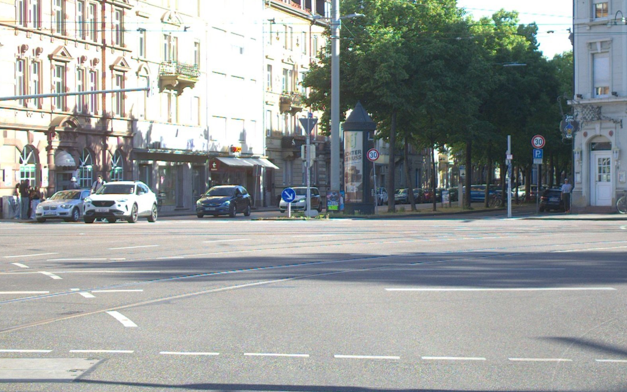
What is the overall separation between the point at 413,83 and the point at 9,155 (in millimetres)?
20226

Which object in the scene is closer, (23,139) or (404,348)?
(404,348)

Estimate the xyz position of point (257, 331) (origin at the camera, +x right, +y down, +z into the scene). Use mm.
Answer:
(-519, 1238, 12503)

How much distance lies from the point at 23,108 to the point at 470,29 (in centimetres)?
2255

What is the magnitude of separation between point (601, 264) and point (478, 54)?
160 feet

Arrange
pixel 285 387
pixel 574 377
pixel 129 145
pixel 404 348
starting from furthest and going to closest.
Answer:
pixel 129 145 > pixel 404 348 > pixel 574 377 > pixel 285 387

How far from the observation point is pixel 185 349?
1114 centimetres

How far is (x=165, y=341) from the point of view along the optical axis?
1169 centimetres

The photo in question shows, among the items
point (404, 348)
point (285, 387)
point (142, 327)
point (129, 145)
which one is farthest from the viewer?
point (129, 145)

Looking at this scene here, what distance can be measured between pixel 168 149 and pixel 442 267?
57776 millimetres

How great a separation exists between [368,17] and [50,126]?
16.9 metres

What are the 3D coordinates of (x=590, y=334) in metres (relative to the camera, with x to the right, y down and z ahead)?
(2.61, 1.29, 12.76)

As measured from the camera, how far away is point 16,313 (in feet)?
45.4

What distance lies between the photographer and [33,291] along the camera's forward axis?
16509 millimetres

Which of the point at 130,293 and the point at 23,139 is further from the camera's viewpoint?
the point at 23,139

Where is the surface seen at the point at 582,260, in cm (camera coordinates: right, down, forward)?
(444, 106, 2238)

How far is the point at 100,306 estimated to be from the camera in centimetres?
1481

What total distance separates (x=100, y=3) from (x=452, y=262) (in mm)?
53120

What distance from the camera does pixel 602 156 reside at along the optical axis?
5918 cm

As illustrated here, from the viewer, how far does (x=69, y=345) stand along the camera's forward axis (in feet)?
37.1

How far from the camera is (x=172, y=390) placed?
9152mm

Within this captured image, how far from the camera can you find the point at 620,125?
5800 centimetres

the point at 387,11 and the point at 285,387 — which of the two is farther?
the point at 387,11
